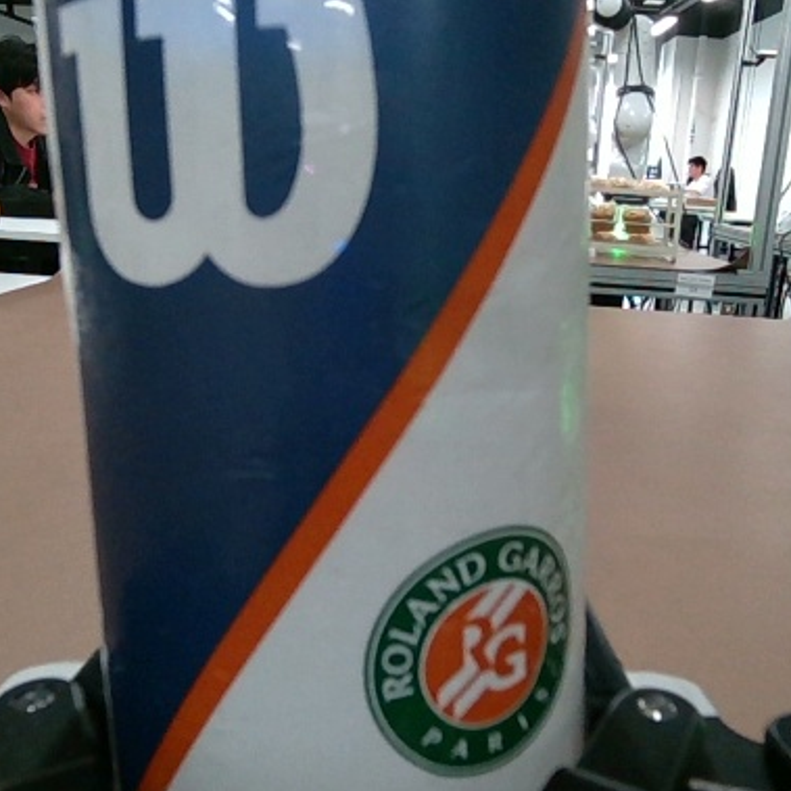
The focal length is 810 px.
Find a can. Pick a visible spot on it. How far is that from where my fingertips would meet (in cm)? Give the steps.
Where the fingertips would meet: at (368, 646), depth ≈ 16.4 cm
Can: at (314, 38), depth ≈ 7.8 cm
Ahead = object depth − fingertip depth = 7.8 − 16.4 = -8.6 cm
Right of the fingertips ≈ 0.0 cm
Down from the fingertips ≈ -9.1 cm
Straight-line distance = √(ahead² + right² + down²) = √((-8.6)² + 0.0² + (-9.1)²) = 12.5 cm
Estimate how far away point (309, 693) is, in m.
0.09
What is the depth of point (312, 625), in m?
0.09
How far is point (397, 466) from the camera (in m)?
0.09
